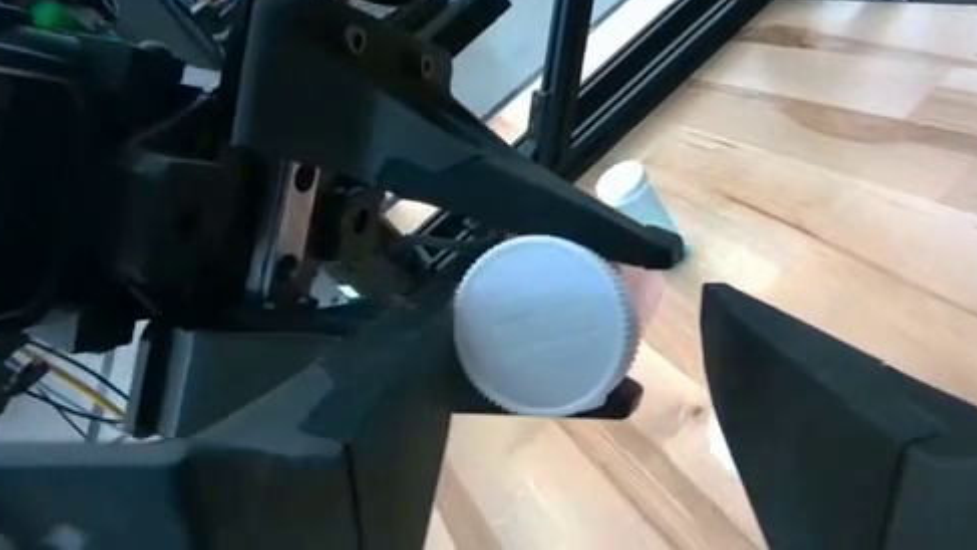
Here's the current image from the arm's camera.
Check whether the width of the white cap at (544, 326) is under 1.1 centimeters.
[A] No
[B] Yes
[A] No
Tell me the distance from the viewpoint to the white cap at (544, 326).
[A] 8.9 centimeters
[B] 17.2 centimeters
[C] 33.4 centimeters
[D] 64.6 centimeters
[A] 8.9 centimeters
